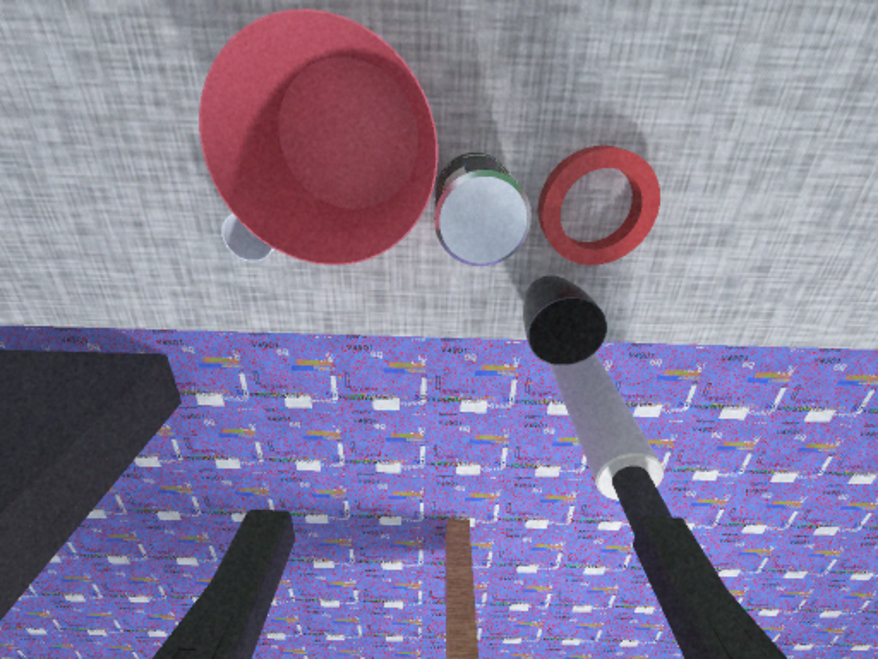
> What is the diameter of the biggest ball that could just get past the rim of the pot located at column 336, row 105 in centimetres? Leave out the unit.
16.2
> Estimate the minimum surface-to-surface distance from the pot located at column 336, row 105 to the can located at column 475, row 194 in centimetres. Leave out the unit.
0.7
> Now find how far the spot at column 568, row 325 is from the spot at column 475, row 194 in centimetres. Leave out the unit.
21.1
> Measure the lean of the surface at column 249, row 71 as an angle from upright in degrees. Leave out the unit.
9
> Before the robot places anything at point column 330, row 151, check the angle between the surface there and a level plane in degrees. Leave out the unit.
0
